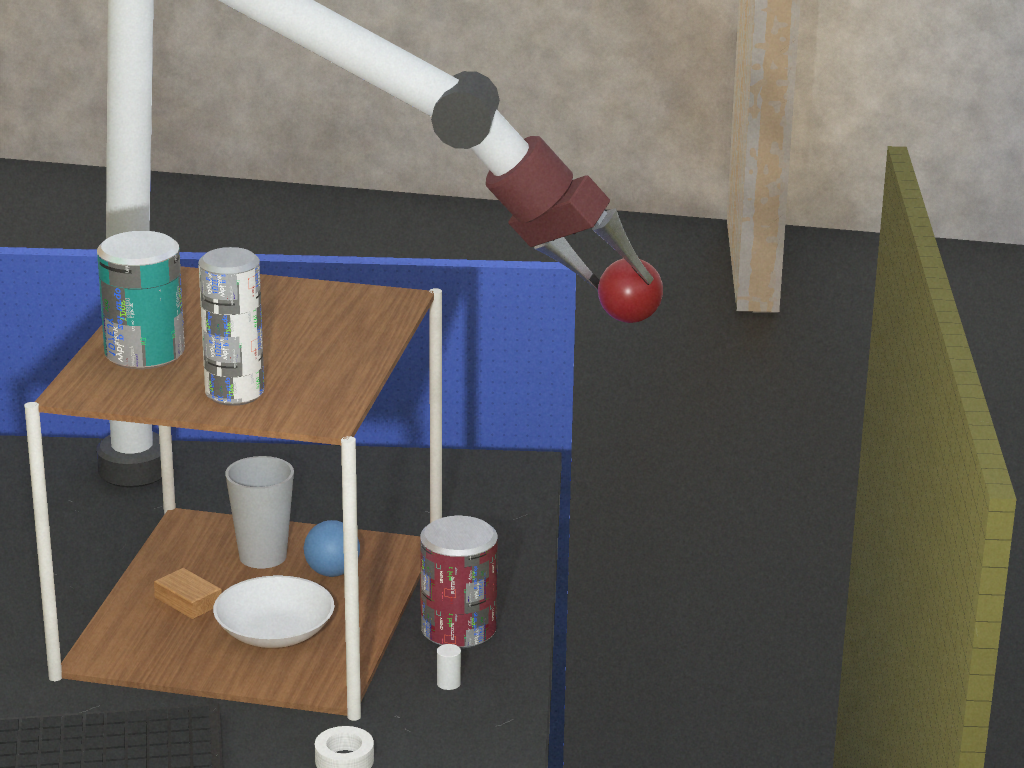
| the block at pixel (186, 592) depth from viewpoint (metres) | 2.31 |
| depth reading for the can at pixel (231, 325) (metres) | 2.06 |
| the bowl at pixel (273, 610) camera range (metres) | 2.31 |
| camera depth of the spot at pixel (335, 624) (metres) | 2.30 |
| distance camera to the spot at pixel (825, 493) (metres) | 3.94 |
| the spot at pixel (169, 559) depth value (metres) | 2.41 |
| the spot at pixel (221, 376) camera range (metres) | 2.08 |
